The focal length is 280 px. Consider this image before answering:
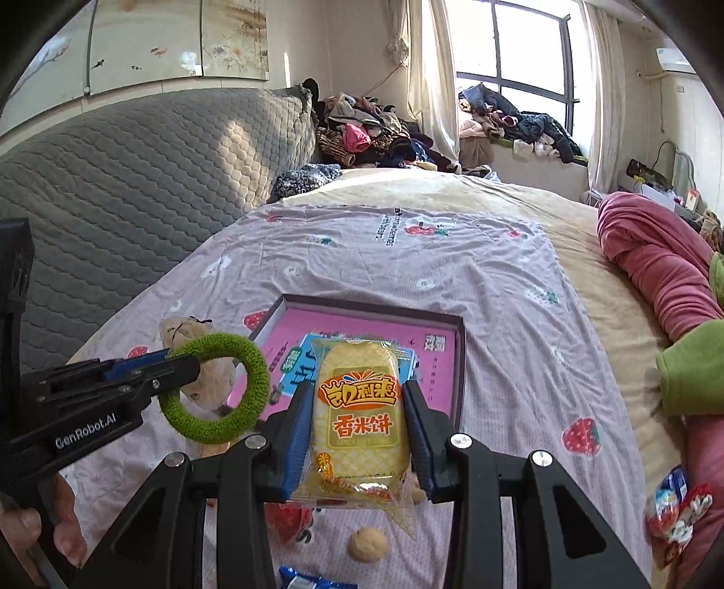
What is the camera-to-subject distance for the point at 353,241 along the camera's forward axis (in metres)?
0.652

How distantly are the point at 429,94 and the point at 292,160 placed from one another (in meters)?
1.461

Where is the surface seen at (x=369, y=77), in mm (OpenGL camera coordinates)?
(89, 2139, -1796)

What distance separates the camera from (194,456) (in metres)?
0.270

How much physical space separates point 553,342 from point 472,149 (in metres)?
2.350

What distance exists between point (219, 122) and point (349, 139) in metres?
0.891

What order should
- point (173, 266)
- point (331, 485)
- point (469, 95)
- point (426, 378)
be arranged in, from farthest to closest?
point (469, 95) → point (173, 266) → point (426, 378) → point (331, 485)

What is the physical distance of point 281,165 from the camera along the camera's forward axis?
45.84 inches

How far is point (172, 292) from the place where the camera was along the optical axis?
538 mm

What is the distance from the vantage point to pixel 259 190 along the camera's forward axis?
1.054 m

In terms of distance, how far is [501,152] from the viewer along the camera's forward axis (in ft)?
6.557

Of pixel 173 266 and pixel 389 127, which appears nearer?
pixel 173 266

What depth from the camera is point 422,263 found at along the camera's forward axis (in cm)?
55.3

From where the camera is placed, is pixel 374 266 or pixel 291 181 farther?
pixel 291 181

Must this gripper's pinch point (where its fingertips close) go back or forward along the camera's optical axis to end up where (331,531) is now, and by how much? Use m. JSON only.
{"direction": "forward", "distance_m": 0.081}

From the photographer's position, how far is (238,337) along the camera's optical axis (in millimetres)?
170

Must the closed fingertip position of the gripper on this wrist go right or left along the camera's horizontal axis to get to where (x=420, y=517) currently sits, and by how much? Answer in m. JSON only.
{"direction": "right", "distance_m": 0.059}

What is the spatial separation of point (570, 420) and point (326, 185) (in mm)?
1271

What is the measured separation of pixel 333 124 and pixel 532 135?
1861mm

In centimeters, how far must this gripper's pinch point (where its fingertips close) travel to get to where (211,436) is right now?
9.4

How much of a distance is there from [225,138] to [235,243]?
1.769 feet

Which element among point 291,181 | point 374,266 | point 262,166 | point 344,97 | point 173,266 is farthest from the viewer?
point 344,97

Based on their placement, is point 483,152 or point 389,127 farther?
point 483,152

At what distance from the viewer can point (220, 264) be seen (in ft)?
2.026

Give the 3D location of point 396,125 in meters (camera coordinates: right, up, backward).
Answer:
(0.262, 1.351, -1.613)

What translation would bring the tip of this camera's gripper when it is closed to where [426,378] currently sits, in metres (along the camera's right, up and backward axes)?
(0.087, -0.045, -0.223)

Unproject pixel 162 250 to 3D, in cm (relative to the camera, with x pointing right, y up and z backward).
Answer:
(-58.7, 19.8, -66.1)
